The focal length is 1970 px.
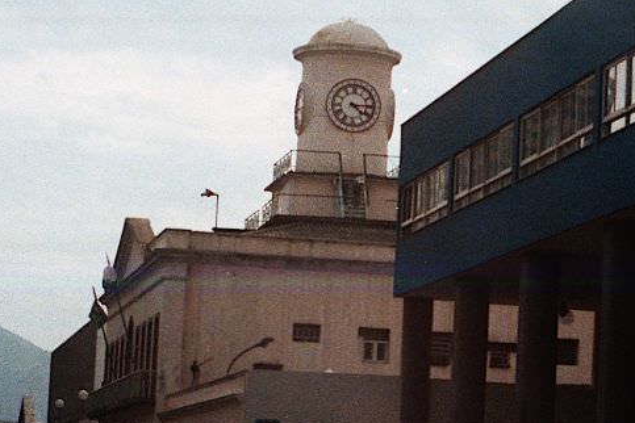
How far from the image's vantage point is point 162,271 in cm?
7070

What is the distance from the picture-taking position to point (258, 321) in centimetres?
6862

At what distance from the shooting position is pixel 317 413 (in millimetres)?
51397

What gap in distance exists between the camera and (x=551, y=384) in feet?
133

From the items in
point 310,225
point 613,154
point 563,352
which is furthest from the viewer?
point 310,225

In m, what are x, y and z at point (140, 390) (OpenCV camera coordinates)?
(-6.46, 6.54, 71.65)

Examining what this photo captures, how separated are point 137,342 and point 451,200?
3265 cm

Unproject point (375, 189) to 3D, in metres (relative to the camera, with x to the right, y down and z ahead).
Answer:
(2.30, -0.86, 78.12)

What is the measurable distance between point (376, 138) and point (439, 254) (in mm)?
31711

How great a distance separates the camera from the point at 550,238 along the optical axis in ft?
129

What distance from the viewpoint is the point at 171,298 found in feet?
229

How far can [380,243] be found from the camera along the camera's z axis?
227 ft

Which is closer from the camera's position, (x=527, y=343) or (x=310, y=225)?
(x=527, y=343)

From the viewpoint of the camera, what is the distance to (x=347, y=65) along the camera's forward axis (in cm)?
7860

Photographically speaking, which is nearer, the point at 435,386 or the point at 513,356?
the point at 435,386

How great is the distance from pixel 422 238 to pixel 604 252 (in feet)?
42.6

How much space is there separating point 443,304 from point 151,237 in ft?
55.2

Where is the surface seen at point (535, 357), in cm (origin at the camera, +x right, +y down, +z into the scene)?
(451, 303, 4057)

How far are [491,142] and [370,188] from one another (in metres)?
33.9

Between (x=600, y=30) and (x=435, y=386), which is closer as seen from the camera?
(x=600, y=30)

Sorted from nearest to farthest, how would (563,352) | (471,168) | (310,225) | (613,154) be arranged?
(613,154)
(471,168)
(563,352)
(310,225)

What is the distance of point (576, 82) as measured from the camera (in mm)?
38278

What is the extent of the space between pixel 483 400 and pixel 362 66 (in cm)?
3512
